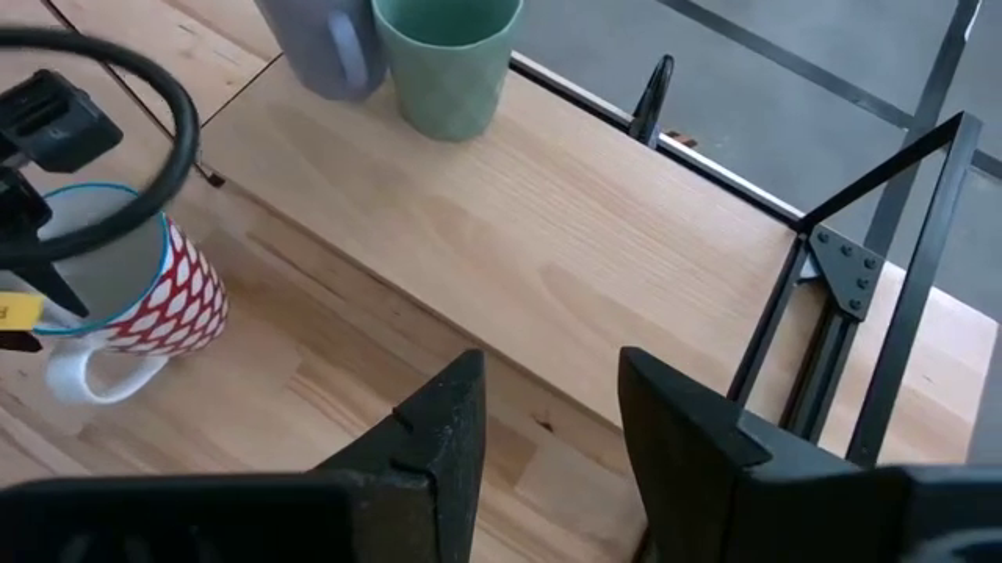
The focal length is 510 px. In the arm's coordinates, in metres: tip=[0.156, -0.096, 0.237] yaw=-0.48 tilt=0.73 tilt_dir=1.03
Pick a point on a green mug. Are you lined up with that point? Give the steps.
Green mug: at (450, 80)
Going straight down, the gripper lands at: (504, 443)
Error right in the image ≈ -0.041 m
Error up in the image ≈ 0.202 m
Image right, in the arm's axes = (cos(yaw), sin(yaw)) = (cos(-0.48), sin(-0.48)) = (0.887, -0.462)
Image up, in the arm's axes = (-sin(yaw), cos(yaw)) = (0.462, 0.887)
Move = error right * image right + error up * image up = -0.041 * (0.887, -0.462) + 0.202 * (0.462, 0.887) = (0.057, 0.198) m
Target = tip + move = (0.156, -0.096) + (0.057, 0.198) = (0.213, 0.102) m
Distance to move = sqrt(0.057^2 + 0.198^2) = 0.206 m
Lined up (within 0.02 m)? 0.206 >= 0.02, so no
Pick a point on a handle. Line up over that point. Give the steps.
Handle: at (71, 352)
Going straight down, the gripper lands at: (504, 443)
Error right in the image ≈ -0.223 m
Error up in the image ≈ 0.034 m
Image right, in the arm's axes = (cos(yaw), sin(yaw)) = (cos(-0.48), sin(-0.48)) = (0.887, -0.462)
Image up, in the arm's axes = (-sin(yaw), cos(yaw)) = (0.462, 0.887)
Move = error right * image right + error up * image up = -0.223 * (0.887, -0.462) + 0.034 * (0.462, 0.887) = (-0.182, 0.133) m
Target = tip + move = (0.156, -0.096) + (-0.182, 0.133) = (-0.026, 0.037) m
Distance to move = sqrt((-0.182)^2 + 0.133^2) = 0.225 m
Lined up already (within 0.02 m)? 0.225 >= 0.02, so no
